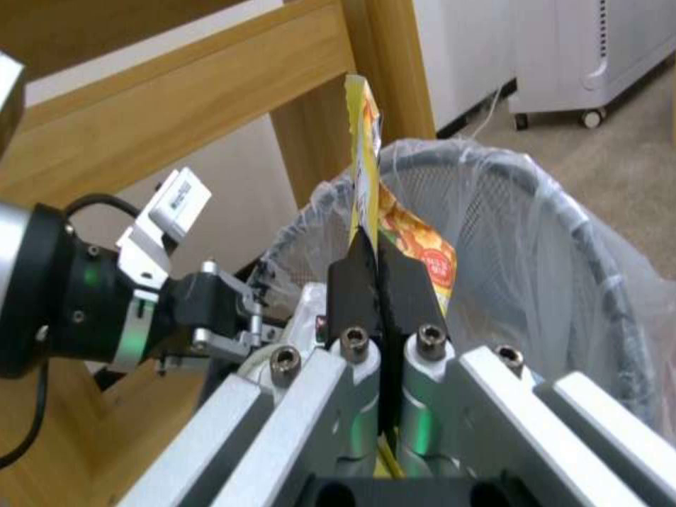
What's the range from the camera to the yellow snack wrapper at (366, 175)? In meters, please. 0.132 meters from the camera.
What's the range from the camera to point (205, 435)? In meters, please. 0.065 meters from the camera.
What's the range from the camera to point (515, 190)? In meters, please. 0.238 meters from the camera.
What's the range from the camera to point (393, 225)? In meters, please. 0.157 meters from the camera.
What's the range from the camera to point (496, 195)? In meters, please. 0.245 meters from the camera.
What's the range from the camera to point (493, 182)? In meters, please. 0.244 meters from the camera.
